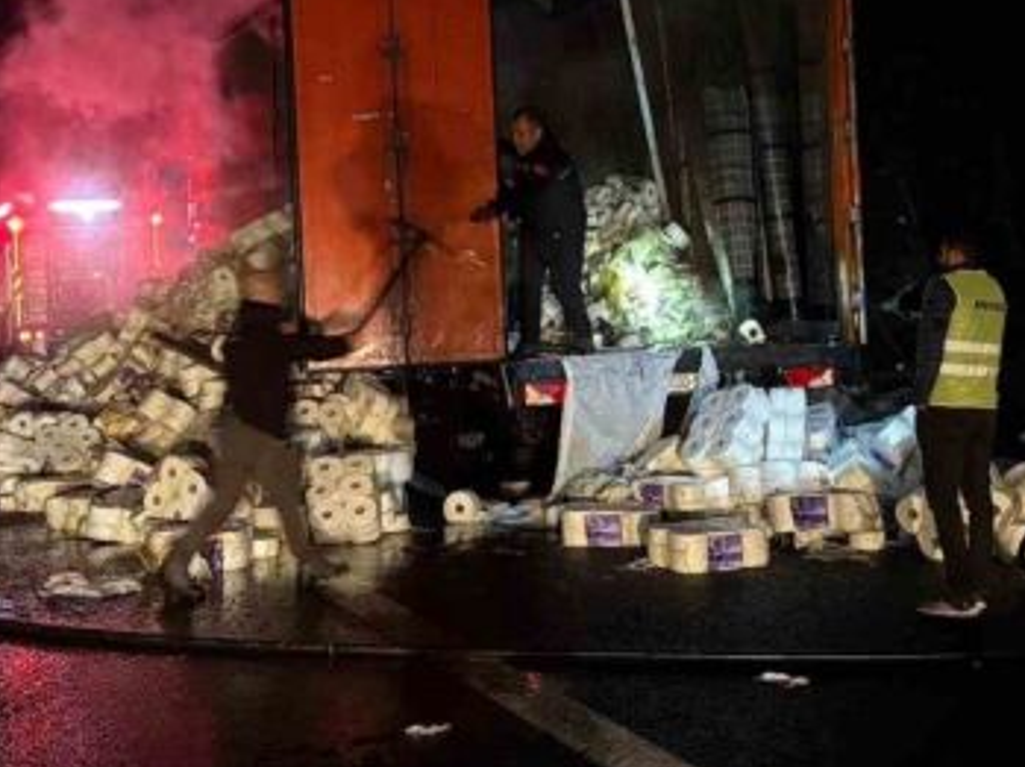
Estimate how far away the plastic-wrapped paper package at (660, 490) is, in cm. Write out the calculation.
Edges: (633, 484), (691, 483)
True size ≈ 31.4 cm
Size in pixels = √((691 − 633)² + (484 − 483)²) = 58 px
Focal length ≈ 1510 px
Distance = focal length × true size ÷ size in pixels = 1510 × 31.4 ÷ 58 = 817.5 cm
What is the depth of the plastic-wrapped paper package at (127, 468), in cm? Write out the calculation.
Edges: (95, 466), (152, 474)
True size ≈ 34.2 cm
Size in pixels = √((152 − 95)² + (474 − 466)²) = 58 px
Distance = focal length × true size ÷ size in pixels = 1510 × 34.2 ÷ 58 = 890.4 cm
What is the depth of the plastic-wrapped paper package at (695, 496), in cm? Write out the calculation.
Edges: (664, 500), (734, 497)
True size ≈ 37.4 cm
Size in pixels = √((734 − 664)² + (500 − 497)²) = 70 px
Distance = focal length × true size ÷ size in pixels = 1510 × 37.4 ÷ 70 = 806.8 cm
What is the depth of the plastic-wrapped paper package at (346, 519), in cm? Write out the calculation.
Edges: (309, 517), (382, 517)
True size ≈ 38.8 cm
Size in pixels = 382 − 309 = 73 px
Distance = focal length × true size ÷ size in pixels = 1510 × 38.8 ÷ 73 = 802.6 cm
